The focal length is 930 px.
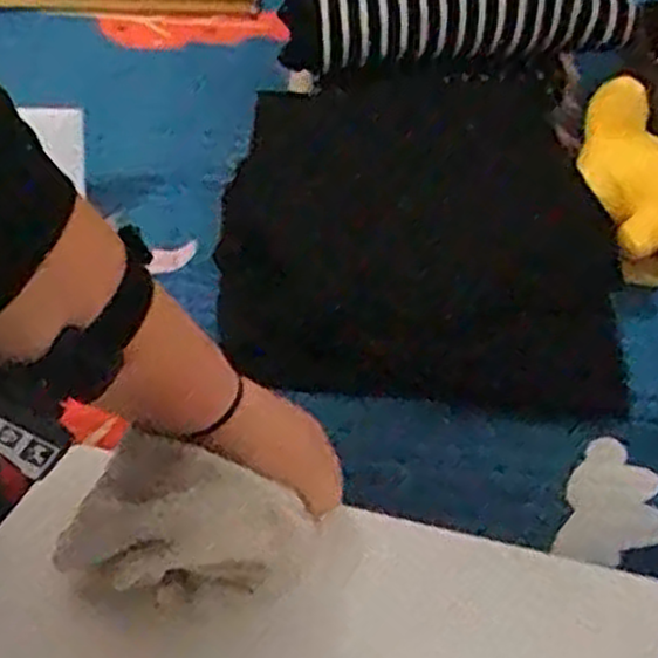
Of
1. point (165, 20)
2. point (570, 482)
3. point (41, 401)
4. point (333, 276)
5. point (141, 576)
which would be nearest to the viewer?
point (41, 401)

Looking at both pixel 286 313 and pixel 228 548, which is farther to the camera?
pixel 286 313

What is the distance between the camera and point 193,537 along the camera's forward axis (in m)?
0.448

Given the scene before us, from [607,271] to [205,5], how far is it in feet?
1.707

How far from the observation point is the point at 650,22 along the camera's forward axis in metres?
0.787

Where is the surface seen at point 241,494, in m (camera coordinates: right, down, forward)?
(-0.043, 0.080, 0.447)

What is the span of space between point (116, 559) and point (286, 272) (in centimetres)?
48.4

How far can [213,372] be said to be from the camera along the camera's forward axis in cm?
46.2

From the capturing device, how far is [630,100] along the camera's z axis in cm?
76.1

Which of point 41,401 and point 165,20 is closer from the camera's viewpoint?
point 41,401

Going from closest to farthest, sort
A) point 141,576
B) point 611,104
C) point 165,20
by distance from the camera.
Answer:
point 141,576 → point 611,104 → point 165,20

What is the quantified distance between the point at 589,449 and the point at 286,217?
36.6 cm

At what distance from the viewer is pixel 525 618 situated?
44.5 centimetres

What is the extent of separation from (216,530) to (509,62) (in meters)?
0.515

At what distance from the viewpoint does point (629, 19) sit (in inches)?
30.20

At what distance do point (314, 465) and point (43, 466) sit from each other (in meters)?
0.137

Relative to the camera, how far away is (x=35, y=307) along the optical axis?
39.6 cm

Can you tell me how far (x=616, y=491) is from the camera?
68.1cm

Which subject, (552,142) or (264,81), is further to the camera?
(264,81)

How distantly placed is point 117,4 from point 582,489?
2.318 feet

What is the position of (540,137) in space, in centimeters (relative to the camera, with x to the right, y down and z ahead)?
(17.0, -15.5, 77.8)

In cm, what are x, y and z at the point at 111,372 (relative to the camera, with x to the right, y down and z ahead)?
(-9.9, 2.0, 41.5)

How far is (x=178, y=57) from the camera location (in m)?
0.950
